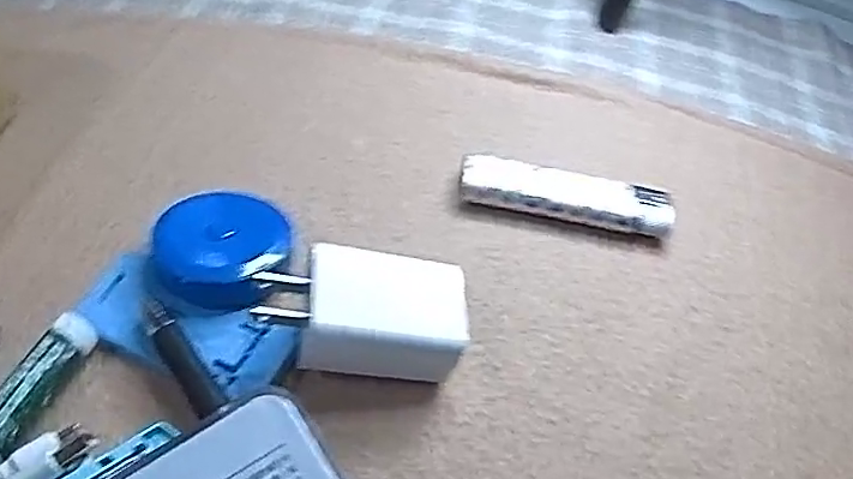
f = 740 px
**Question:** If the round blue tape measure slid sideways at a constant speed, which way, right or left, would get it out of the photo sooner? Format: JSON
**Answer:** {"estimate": "left"}

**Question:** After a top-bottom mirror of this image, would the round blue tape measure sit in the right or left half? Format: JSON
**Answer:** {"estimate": "left"}

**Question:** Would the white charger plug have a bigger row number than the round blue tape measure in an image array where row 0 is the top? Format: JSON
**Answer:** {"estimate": "yes"}

